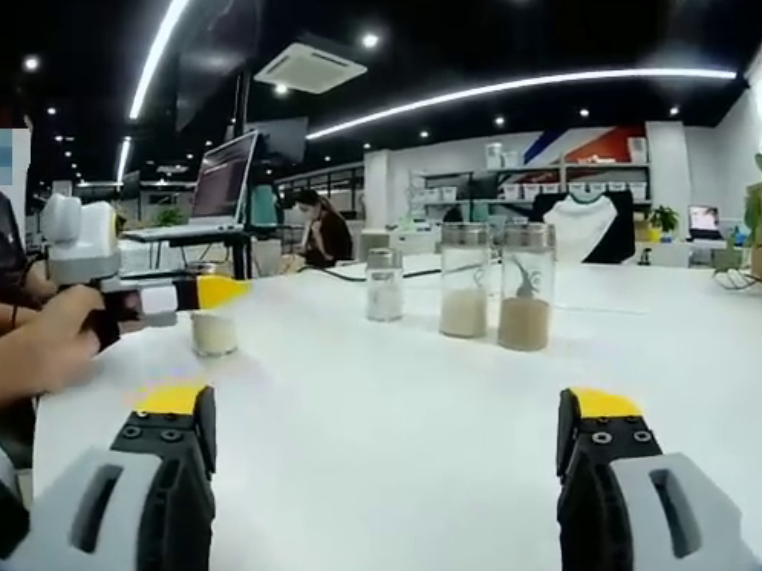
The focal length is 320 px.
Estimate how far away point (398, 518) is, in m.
0.103
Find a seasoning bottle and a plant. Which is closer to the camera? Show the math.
Seasoning bottle: pixel (462, 239), depth ≈ 32.4 cm
Plant: pixel (663, 218), depth ≈ 211.1 cm
Compare the depths: 32.4 < 211.1
Answer: seasoning bottle
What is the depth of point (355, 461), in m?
0.143
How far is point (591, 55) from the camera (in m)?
2.744
